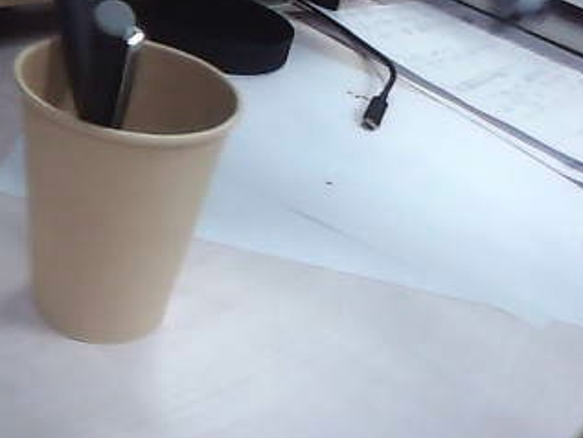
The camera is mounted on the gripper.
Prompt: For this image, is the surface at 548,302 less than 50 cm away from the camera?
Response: Yes

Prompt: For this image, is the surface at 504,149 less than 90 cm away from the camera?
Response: Yes

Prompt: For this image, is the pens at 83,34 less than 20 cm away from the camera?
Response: No

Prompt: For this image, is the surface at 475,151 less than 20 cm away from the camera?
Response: No

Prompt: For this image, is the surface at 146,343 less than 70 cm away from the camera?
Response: Yes

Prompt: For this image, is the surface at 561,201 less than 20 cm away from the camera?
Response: No

